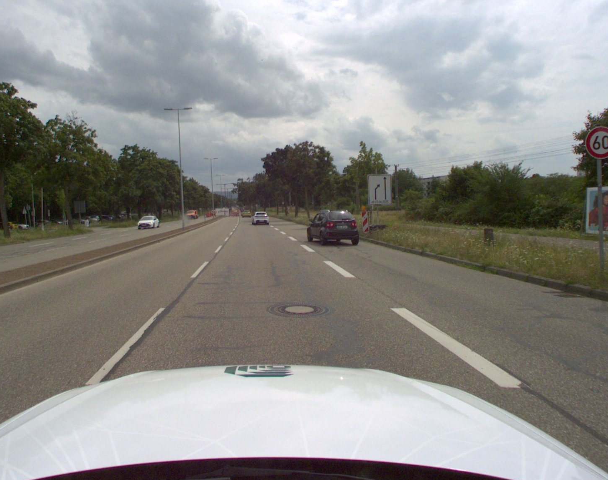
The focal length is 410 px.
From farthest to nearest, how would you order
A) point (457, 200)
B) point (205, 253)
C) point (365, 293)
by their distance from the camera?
point (457, 200), point (205, 253), point (365, 293)

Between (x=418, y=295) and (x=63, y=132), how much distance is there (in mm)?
41560

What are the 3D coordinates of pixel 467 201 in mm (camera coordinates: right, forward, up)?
(16612, 44678, 4083)

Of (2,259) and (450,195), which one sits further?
(450,195)

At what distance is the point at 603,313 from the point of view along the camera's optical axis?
266 inches

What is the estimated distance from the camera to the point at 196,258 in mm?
13475

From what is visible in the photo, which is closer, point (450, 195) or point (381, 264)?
point (381, 264)

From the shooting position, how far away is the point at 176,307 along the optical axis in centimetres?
655

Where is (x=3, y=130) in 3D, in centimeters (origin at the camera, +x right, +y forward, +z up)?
(-2183, 2636, 776)

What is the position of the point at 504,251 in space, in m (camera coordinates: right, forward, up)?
(4.89, 10.93, -0.25)

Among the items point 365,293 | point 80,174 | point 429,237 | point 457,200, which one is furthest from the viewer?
point 457,200

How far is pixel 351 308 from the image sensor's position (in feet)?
22.2

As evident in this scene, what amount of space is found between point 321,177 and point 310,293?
28.7m

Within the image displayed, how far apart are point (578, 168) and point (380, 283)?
34367 millimetres

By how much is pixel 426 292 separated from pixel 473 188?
41008mm

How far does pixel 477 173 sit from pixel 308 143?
1797 cm

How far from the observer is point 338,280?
30.9ft

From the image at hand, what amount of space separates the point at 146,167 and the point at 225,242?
5480 centimetres

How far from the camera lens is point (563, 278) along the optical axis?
882 cm

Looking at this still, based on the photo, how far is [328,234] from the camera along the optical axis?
17682mm

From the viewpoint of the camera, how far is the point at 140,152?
72.8m

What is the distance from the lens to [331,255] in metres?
14.6
